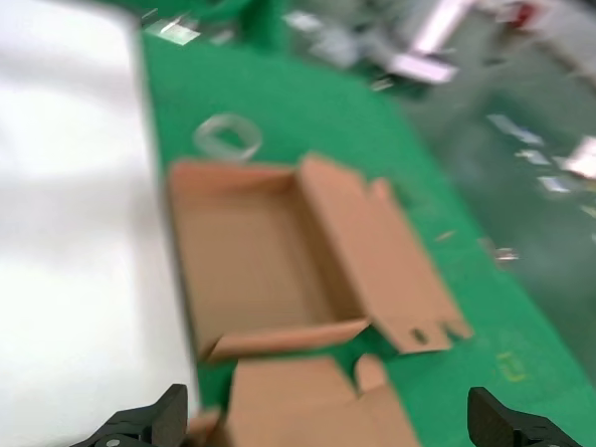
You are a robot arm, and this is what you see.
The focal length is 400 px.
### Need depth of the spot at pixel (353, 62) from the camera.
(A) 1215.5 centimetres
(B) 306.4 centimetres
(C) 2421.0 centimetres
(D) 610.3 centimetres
B

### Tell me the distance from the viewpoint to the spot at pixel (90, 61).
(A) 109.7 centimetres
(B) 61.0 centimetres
B

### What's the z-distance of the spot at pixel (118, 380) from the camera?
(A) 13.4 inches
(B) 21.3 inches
A

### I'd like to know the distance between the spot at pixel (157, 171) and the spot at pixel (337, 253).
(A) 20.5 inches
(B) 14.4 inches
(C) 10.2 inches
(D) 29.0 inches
C

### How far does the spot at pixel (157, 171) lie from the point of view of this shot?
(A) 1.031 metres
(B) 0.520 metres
B

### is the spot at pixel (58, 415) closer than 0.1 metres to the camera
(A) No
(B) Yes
A

